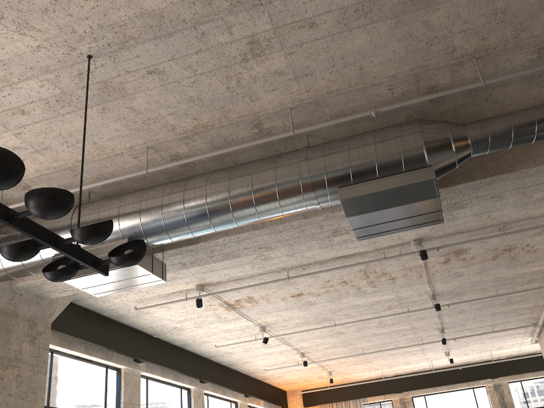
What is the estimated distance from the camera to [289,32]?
3409 mm

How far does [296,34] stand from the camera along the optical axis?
3423mm

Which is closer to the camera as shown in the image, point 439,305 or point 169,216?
point 169,216

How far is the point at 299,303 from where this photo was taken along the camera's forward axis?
7944mm

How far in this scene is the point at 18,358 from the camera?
17.6 feet

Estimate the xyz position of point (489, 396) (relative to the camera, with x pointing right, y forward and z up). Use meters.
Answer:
(5.09, 13.55, -4.50)

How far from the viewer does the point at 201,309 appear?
7.72 meters

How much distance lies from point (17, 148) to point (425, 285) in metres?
5.52

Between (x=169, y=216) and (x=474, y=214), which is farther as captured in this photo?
(x=474, y=214)

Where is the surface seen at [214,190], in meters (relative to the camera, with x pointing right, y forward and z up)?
(-0.42, 4.22, 0.10)

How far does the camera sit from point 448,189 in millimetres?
4442

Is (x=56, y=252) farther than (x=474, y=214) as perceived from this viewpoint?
No

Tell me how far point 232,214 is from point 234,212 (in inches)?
0.8

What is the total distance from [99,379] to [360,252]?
385 cm

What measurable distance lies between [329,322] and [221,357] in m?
2.48

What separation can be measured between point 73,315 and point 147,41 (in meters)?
4.50

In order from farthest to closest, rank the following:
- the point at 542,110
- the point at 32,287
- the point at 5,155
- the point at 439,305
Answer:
the point at 439,305 → the point at 32,287 → the point at 542,110 → the point at 5,155

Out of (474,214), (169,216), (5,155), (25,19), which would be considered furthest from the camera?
(474,214)

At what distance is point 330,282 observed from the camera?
7.27 m

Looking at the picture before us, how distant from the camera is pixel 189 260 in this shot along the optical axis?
522 centimetres

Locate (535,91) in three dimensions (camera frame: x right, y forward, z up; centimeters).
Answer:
(195, 420, 83)

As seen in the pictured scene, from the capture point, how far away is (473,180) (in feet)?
14.3

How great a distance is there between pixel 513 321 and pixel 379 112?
7.53m
